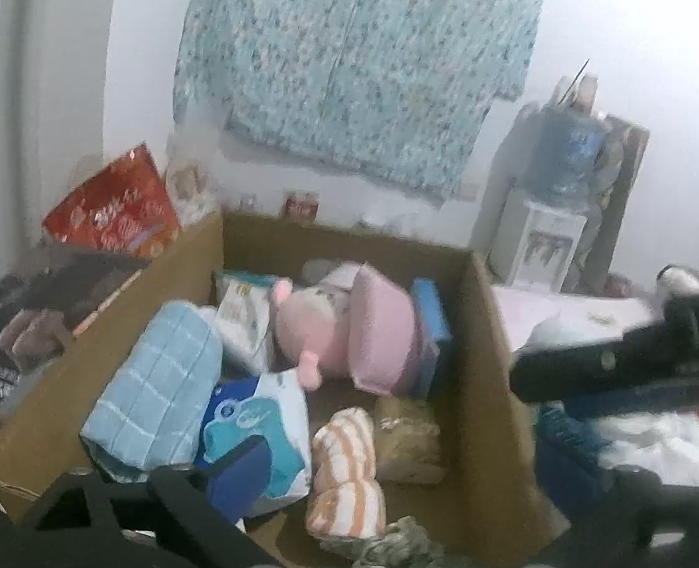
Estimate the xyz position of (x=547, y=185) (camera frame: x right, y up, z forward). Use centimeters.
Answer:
(74.0, 39.0, 165.0)

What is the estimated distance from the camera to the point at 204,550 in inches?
2.57

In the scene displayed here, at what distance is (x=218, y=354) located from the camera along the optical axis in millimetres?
393

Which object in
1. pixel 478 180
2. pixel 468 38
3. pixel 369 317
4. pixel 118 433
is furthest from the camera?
pixel 478 180

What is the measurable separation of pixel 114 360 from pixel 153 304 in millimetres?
72

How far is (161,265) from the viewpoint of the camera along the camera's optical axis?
391 mm

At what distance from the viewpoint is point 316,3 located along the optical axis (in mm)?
1567

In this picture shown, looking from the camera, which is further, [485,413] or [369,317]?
[369,317]

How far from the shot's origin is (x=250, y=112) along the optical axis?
1.704 meters

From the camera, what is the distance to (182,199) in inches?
66.70

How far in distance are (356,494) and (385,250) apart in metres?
0.283

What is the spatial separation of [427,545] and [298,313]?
24.8cm

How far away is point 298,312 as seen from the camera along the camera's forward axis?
17.35 inches

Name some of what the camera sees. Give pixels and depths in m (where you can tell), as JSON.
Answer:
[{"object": "orange-striped cloth", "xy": [346, 478], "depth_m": 0.300}, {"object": "red bag", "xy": [113, 207], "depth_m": 1.283}, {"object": "water dispenser", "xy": [555, 207]}, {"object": "light blue towel", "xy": [156, 388], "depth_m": 0.328}, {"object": "pink pillow", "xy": [387, 338], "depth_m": 0.407}, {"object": "blue-white tissue pack", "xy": [256, 426]}]

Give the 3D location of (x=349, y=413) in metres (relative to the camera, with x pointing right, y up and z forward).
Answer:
(-0.001, -0.105, 0.374)

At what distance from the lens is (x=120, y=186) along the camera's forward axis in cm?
127.3

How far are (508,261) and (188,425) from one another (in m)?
1.661

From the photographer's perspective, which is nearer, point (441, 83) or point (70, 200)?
point (70, 200)
